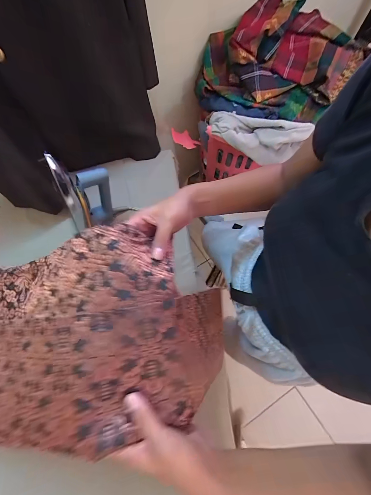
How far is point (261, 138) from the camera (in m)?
0.55
